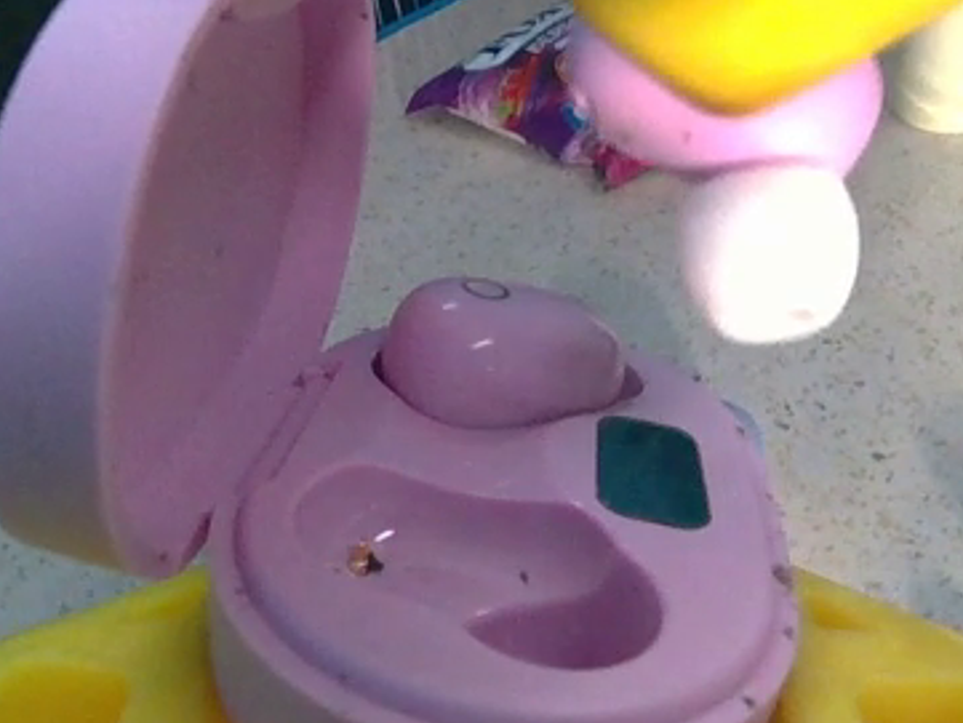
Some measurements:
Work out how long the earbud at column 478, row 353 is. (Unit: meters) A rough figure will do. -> 0.02 m
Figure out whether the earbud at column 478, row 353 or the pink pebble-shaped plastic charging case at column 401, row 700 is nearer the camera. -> the pink pebble-shaped plastic charging case
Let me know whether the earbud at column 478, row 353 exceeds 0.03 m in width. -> no
